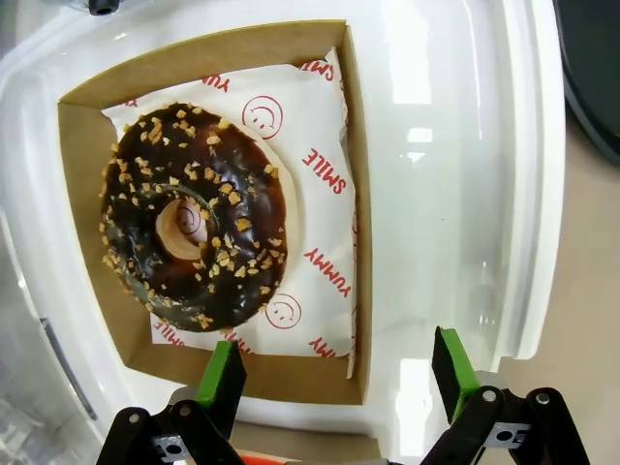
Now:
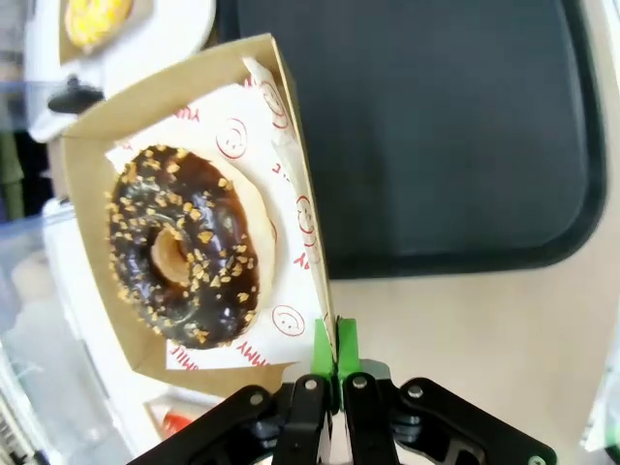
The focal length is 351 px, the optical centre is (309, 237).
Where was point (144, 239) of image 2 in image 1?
moved
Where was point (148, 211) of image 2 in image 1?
moved
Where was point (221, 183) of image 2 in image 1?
moved
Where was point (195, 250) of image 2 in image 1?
moved
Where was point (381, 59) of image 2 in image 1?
out of view
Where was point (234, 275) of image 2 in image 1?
moved
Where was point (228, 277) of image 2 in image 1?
moved
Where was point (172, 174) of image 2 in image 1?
moved
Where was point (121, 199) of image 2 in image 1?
moved
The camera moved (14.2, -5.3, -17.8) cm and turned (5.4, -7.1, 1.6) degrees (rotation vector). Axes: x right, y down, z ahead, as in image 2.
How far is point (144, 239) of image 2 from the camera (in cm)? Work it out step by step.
Same point in image 1: it moved, so can't triangulate
Depth by eye ≈ 13.6 cm
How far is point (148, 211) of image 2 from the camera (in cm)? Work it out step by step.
Same point in image 1: it moved, so can't triangulate
Depth by eye ≈ 13.0 cm
